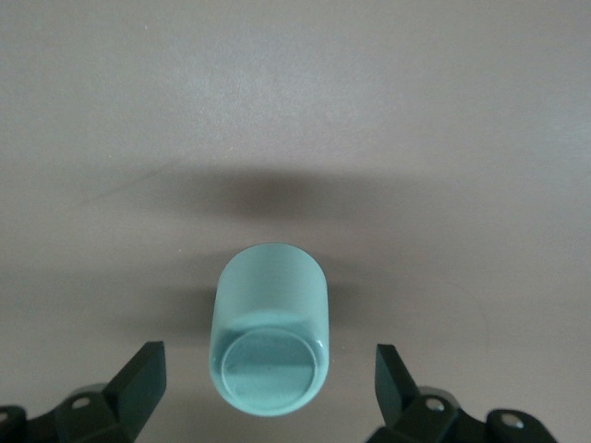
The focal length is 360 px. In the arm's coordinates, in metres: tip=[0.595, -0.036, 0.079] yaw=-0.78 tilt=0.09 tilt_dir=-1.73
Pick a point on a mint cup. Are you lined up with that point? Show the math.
Mint cup: pixel (270, 342)
Going straight down, the gripper lands at: (274, 352)
Offset right in the image ≈ -0.001 m
Offset up in the image ≈ 0.007 m
Image right, in the arm's axes = (cos(yaw), sin(yaw)) = (cos(-0.78), sin(-0.78)) = (0.711, -0.703)
Image up, in the arm's axes = (-sin(yaw), cos(yaw)) = (0.703, 0.711)
Move = offset right * image right + offset up * image up = -0.001 * (0.711, -0.703) + 0.007 * (0.703, 0.711) = (0.004, 0.006) m
Target = tip + move = (0.595, -0.036) + (0.004, 0.006) = (0.599, -0.030) m
Distance to move = sqrt(0.004^2 + 0.006^2) = 0.007 m
Lined up (within 0.02 m)? 0.007 < 0.02, so yes
